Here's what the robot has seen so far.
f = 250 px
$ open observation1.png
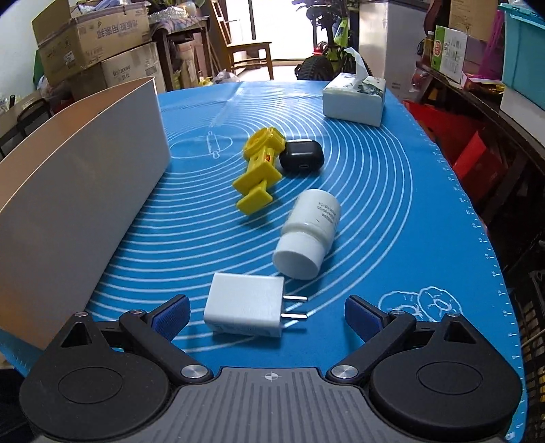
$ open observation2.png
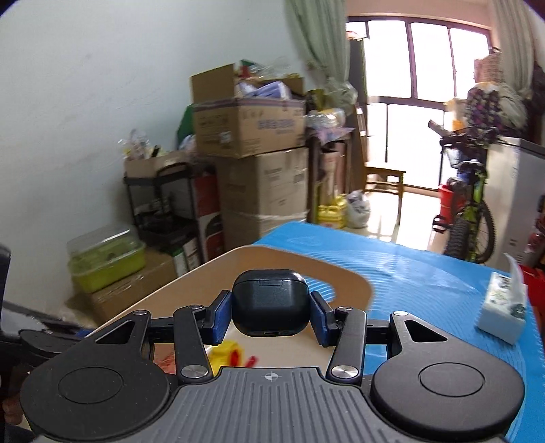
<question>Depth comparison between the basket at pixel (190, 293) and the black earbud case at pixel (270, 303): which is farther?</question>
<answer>Farther: the basket</answer>
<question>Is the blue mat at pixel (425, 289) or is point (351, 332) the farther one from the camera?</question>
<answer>The farther one is the blue mat at pixel (425, 289).</answer>
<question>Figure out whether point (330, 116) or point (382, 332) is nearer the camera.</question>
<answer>That's point (382, 332).</answer>
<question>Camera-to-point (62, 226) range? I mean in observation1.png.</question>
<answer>Approximately 130 mm.</answer>
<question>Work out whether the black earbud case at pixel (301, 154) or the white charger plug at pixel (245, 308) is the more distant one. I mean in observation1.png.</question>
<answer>The black earbud case, it's more distant.</answer>
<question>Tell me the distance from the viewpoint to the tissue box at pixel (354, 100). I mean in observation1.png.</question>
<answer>The depth is 313 mm.</answer>
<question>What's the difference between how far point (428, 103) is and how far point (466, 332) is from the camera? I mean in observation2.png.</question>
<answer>by 1881 mm</answer>
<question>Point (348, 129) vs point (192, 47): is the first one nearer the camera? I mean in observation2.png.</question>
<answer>no</answer>
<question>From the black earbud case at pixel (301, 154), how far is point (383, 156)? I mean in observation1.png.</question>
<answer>Approximately 110 mm.</answer>
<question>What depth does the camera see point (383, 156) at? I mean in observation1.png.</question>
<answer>Somewhere near 277 mm.</answer>
